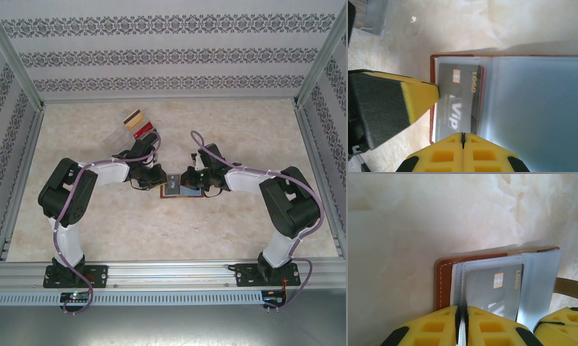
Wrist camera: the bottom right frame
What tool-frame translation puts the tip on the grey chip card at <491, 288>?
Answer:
Right by 2.2 centimetres, up by 0.9 centimetres and forward by 1.4 centimetres.
